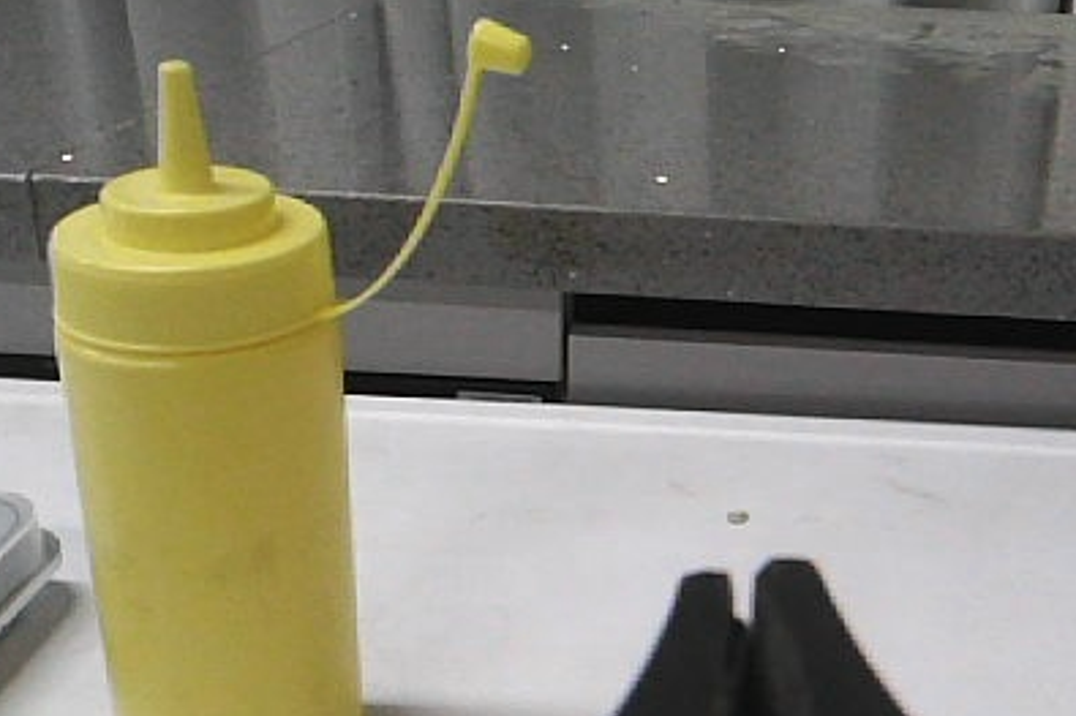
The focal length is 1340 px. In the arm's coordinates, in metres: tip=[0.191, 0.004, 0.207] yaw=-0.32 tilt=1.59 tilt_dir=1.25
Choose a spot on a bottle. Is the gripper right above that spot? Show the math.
Bottle: pixel (200, 341)
Going straight down, the gripper lands: below the image
Gap right in the image ≈ -0.123 m
Gap up in the image ≈ 0.180 m
Image right, in the arm's axes = (cos(yaw), sin(yaw)) = (cos(-0.32), sin(-0.32)) = (0.949, -0.315)
Image up, in the arm's axes = (-sin(yaw), cos(yaw)) = (0.315, 0.949)
Move = gap right * image right + gap up * image up = -0.123 * (0.949, -0.315) + 0.180 * (0.315, 0.949) = (-0.060, 0.210) m
New position = tip + move = (0.191, 0.004) + (-0.060, 0.210) = (0.131, 0.214) m
Length of the move = sqrt((-0.060)^2 + 0.210^2) = 0.218 m
Lined up (within 0.02 m)? 0.218 >= 0.02, so no
